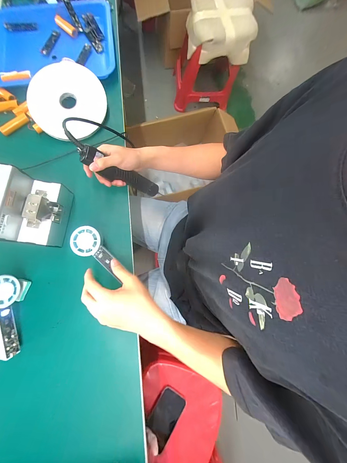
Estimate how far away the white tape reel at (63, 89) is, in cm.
47.7
